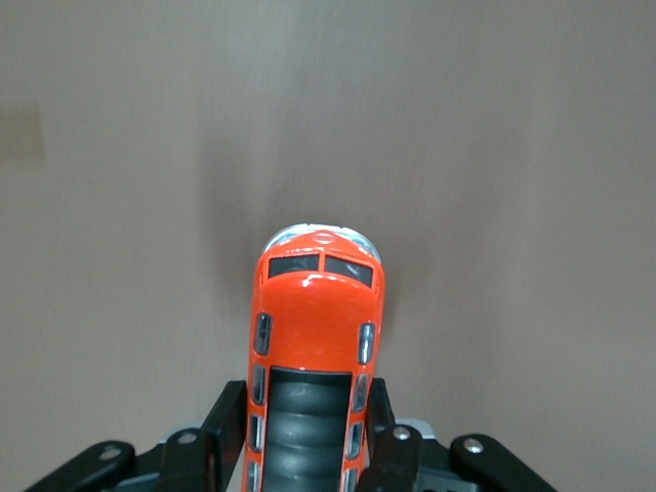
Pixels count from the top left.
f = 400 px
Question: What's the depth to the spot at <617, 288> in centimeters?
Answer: 18

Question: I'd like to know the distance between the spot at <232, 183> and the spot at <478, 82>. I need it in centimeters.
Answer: 11

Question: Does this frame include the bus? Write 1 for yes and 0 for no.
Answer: 1

